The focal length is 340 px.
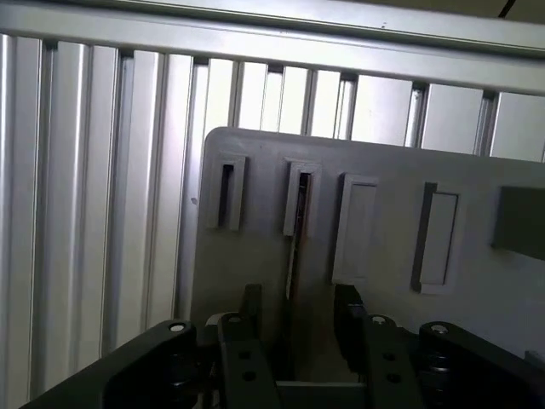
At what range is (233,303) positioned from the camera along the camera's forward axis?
18.2cm

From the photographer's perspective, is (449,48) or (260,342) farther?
(449,48)

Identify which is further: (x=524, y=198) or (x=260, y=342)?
(x=524, y=198)

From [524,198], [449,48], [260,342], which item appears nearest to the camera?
[260,342]

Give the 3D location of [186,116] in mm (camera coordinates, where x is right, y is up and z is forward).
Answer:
(-46, 49, 180)

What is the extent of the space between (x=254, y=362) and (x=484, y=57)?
0.647 ft

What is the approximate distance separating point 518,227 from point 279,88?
14.0 cm

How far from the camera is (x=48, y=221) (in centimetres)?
18.5

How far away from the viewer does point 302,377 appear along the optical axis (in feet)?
0.613

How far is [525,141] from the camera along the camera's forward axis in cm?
18.5

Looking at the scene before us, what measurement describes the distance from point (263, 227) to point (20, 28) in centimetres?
16.4

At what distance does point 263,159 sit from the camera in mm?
173

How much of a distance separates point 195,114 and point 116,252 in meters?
0.089

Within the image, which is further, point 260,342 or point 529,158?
point 529,158

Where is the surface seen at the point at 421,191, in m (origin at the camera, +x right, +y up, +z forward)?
(0.078, 0.009, 0.177)

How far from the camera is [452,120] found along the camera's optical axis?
0.599 ft

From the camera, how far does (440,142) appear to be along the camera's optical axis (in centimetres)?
18.3

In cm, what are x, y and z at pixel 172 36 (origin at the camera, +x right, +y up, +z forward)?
(-5.3, 9.0, 17.6)

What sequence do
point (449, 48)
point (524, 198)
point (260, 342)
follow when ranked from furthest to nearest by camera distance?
point (449, 48) → point (524, 198) → point (260, 342)

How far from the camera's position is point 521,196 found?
6.46 inches

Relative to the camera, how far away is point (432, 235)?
17.6 centimetres

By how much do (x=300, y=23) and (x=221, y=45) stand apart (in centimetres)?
4.3

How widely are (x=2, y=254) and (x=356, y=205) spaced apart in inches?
7.71
